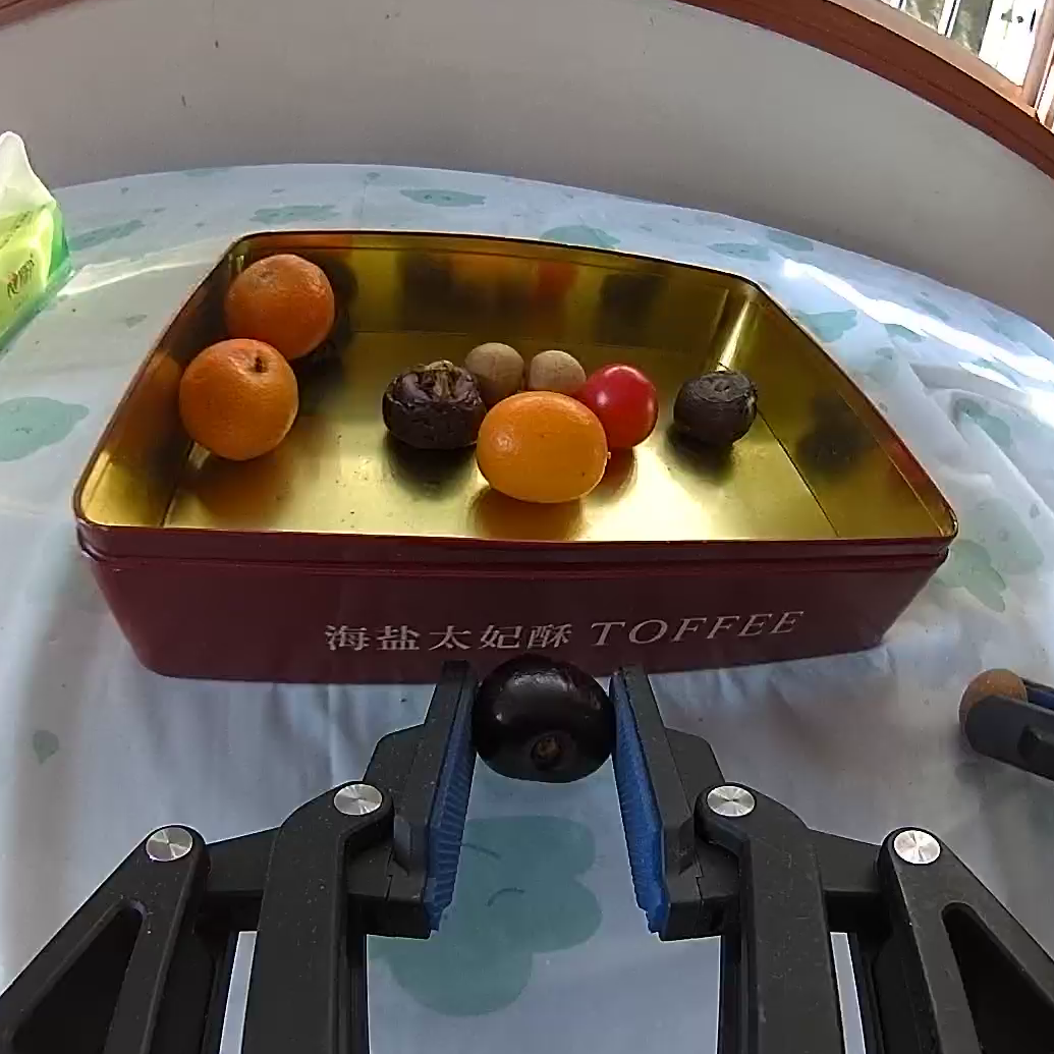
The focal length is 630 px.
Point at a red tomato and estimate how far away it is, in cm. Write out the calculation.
Pixel: (619, 395)
Opposite edges: (599, 368), (646, 437)
Apparent size = √((646 − 599)² + (437 − 368)²) = 83 px
True size ≈ 3.0 cm
Depth = focal length × true size / apparent size = 630 × 3.0 / 83 = 22.8 cm
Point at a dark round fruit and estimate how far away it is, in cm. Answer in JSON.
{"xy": [540, 721], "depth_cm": 11.1}
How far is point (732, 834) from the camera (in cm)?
7.2
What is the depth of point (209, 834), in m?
0.111
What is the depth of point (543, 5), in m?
0.481
